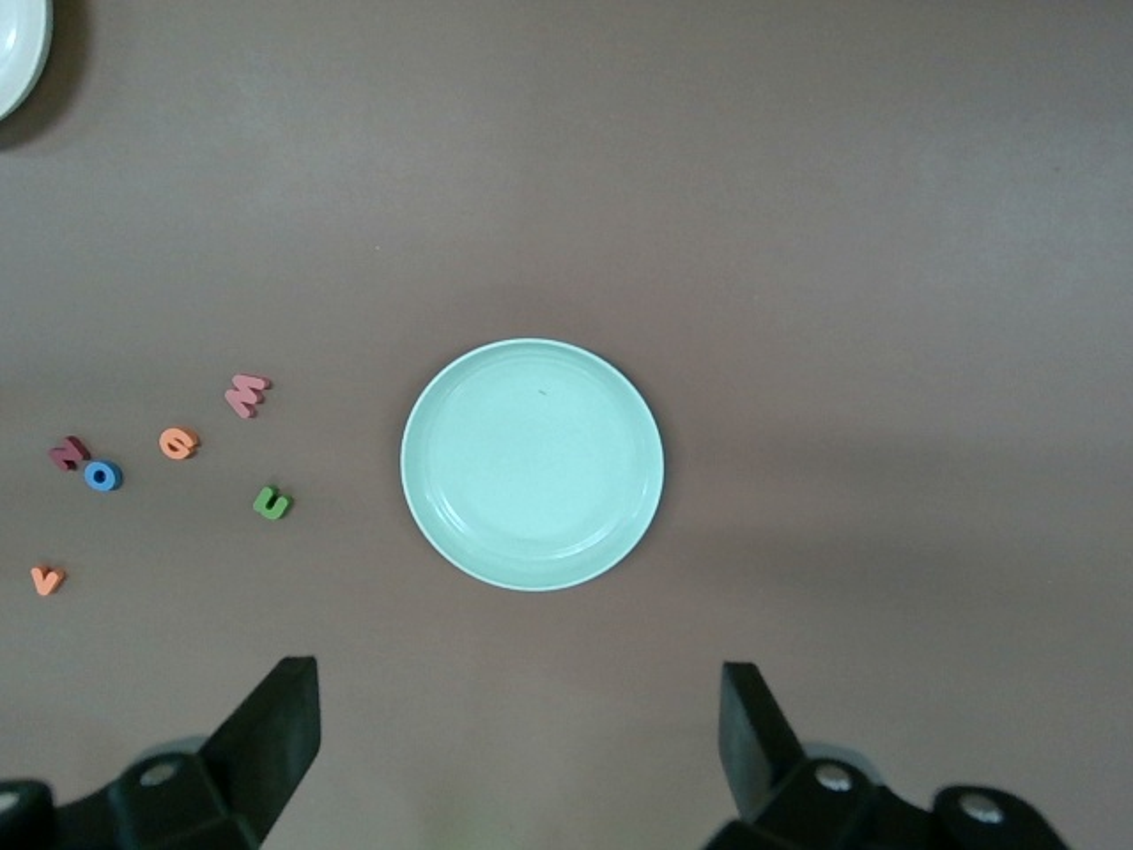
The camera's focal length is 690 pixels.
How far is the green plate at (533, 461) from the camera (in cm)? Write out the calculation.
True size ≈ 19.7 cm
Opposite edges: (402, 464), (662, 464)
Size in the image = 662 - 402 = 260 px
Distance from the camera = focal length · true size / size in the image = 690 · 19.7 / 260 = 52.3 cm
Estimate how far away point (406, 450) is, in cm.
51.6
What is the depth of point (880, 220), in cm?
48.8
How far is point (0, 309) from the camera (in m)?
0.533
